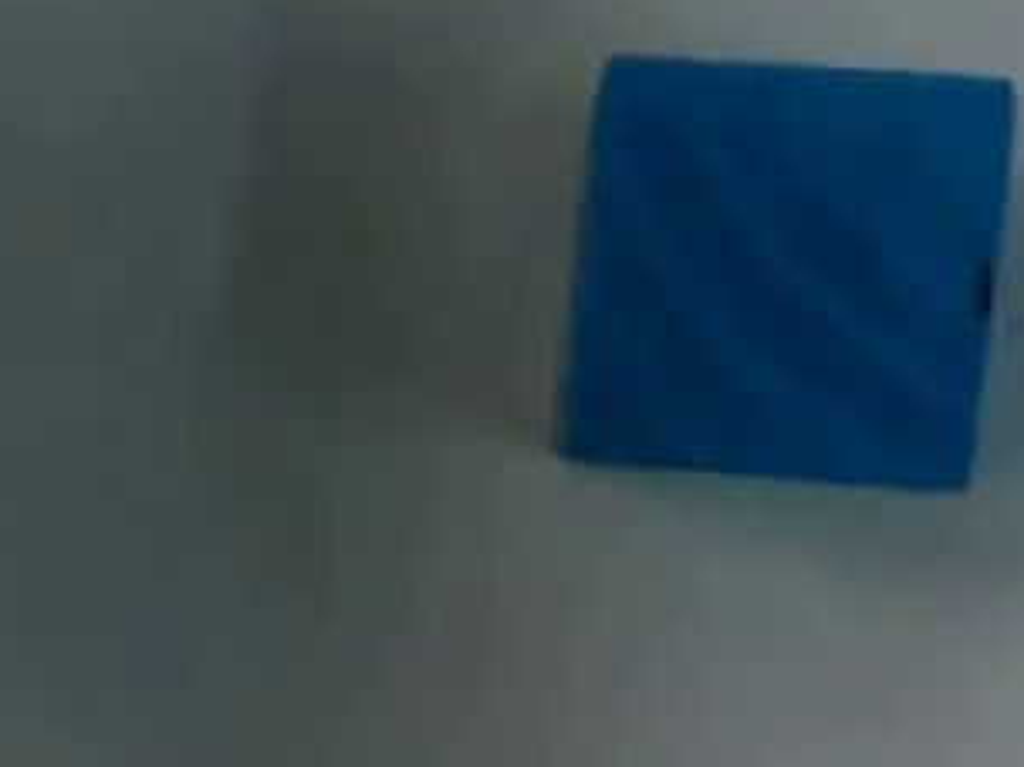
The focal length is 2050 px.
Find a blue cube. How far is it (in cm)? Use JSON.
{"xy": [789, 255], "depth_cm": 24.9}
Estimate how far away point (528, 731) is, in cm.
30.1
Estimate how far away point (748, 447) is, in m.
0.248
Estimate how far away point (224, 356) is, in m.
0.306
